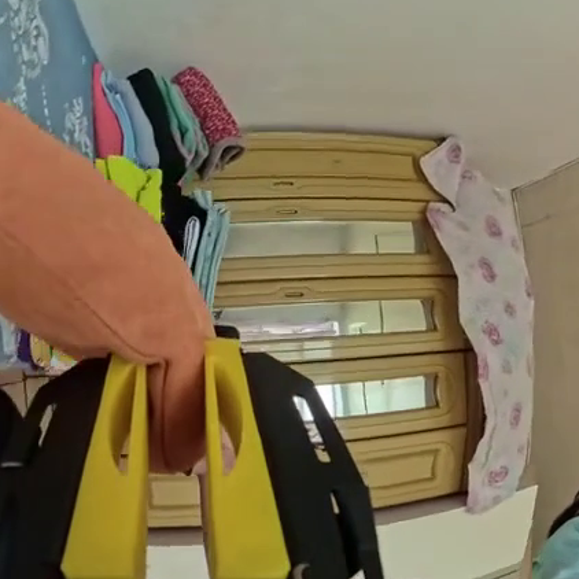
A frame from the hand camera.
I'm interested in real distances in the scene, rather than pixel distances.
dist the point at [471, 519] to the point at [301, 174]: 239 centimetres
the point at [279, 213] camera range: 216 centimetres
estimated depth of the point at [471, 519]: 217 centimetres
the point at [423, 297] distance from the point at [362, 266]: 43 centimetres
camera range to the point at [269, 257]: 215 centimetres
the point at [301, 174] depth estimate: 222 centimetres
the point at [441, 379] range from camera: 231 centimetres
